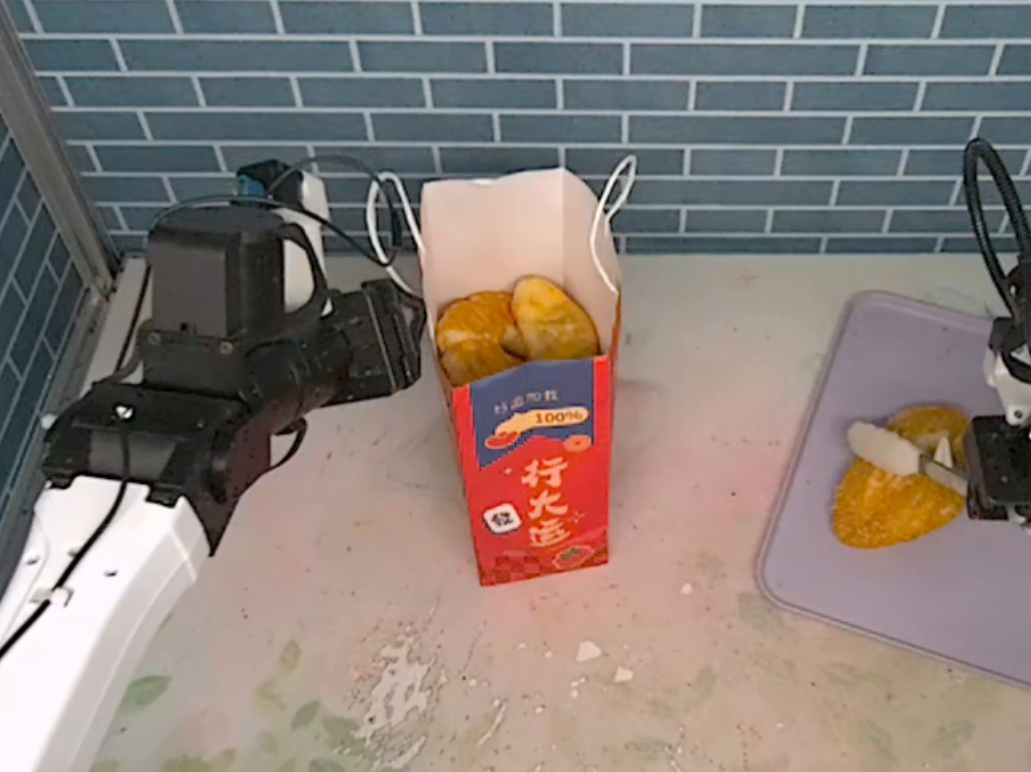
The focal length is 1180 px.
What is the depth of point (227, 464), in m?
0.546
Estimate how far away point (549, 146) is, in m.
1.179
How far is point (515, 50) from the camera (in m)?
1.083
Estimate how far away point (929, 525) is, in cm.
100.1
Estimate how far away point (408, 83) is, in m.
1.121
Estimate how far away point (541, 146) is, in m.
1.180
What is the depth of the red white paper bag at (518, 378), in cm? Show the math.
Endpoints: (502, 175), (533, 580)
Real size ≈ 33.1 cm
Size in pixels = sqrt((533 - 502)^2 + (580 - 175)^2) = 406 px
Depth = focal length * real size / size in pixels = 1180 * 33.1 / 406 = 96.2 cm
